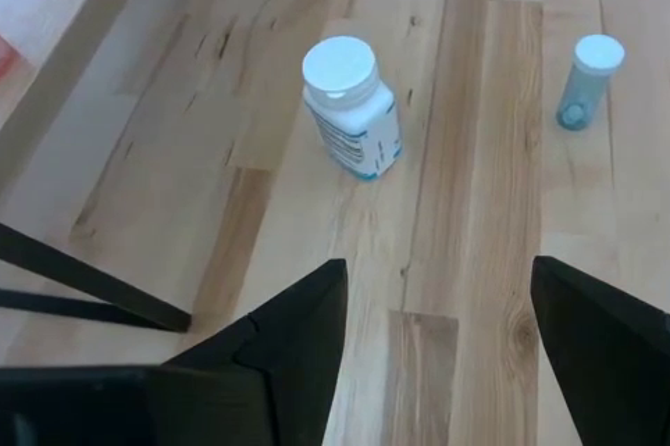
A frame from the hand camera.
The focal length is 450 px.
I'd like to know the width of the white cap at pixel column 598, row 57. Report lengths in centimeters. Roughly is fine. Close to 3 centimeters.
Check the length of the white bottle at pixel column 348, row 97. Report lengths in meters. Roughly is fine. It measures roughly 0.09 meters.
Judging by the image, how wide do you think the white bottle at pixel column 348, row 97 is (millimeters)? The white bottle at pixel column 348, row 97: about 46 millimeters.
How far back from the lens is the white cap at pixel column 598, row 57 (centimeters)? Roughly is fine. It's 25 centimeters away.
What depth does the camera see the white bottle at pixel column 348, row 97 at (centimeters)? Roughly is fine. The camera is 23 centimeters from the white bottle at pixel column 348, row 97.
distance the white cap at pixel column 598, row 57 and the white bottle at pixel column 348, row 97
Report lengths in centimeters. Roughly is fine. Approximately 14 centimeters.
